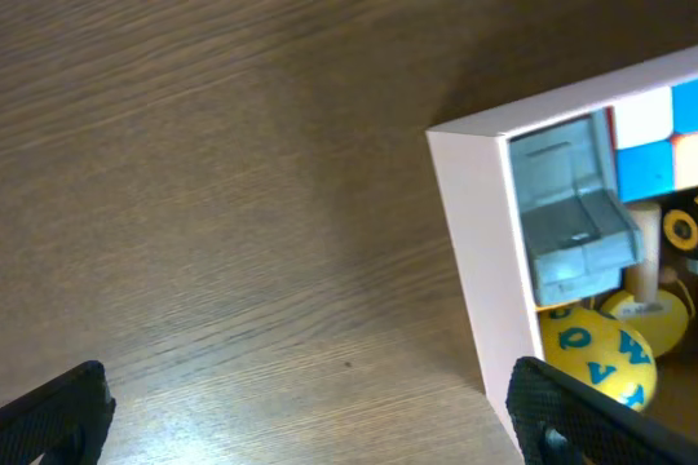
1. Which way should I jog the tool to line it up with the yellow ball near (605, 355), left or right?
Right.
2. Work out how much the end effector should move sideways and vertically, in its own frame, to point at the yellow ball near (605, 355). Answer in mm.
144 mm to the right; 72 mm down.
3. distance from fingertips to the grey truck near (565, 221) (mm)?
139 mm.
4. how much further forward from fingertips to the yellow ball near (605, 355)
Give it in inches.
3 in.
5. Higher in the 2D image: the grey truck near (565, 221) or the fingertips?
The grey truck near (565, 221).
